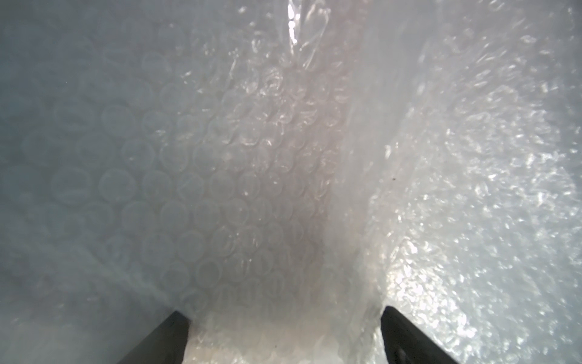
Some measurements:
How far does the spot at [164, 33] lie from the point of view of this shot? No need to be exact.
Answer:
8 centimeters, roughly.
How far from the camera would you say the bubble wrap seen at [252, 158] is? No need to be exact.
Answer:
Depth: 9 centimeters.
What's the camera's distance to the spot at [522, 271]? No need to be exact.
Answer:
Roughly 12 centimeters from the viewpoint.
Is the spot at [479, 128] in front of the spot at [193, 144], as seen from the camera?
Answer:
No
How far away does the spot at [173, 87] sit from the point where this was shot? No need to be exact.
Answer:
8 centimeters from the camera.
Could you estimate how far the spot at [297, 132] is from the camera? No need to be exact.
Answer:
That's 9 centimeters.
